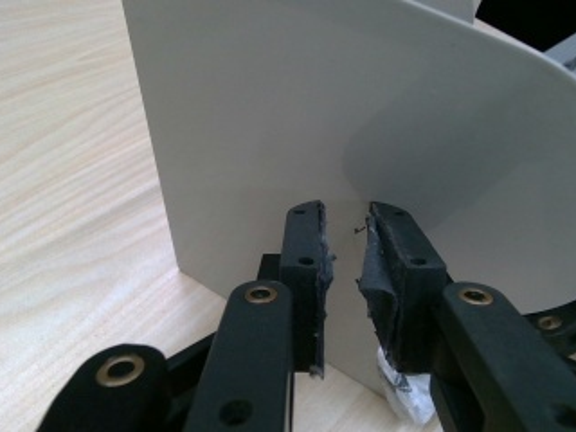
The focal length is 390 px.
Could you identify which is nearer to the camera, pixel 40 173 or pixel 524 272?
pixel 524 272

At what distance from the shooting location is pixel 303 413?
0.602 feet

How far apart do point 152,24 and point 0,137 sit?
19.9 centimetres

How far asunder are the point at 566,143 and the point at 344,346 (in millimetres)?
128

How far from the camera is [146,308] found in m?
0.208

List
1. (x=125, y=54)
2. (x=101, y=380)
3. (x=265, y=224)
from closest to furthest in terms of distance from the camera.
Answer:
(x=101, y=380), (x=265, y=224), (x=125, y=54)

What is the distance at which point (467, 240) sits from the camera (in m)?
0.095

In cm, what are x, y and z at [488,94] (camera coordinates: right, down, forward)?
(4.8, -2.9, 8.9)

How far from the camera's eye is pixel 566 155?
0.088 metres

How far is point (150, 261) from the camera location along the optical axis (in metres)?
0.224

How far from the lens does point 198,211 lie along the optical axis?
0.179m

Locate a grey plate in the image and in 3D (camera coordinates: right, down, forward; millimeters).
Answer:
(382,116), at (23, -24, 93)

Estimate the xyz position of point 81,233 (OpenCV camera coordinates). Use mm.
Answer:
(-117, 10, 230)

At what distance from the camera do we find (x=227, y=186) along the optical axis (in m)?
0.155

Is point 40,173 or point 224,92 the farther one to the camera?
point 40,173

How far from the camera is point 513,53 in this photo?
82mm

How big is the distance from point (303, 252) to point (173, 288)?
0.148 metres

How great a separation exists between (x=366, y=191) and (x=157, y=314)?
146 mm
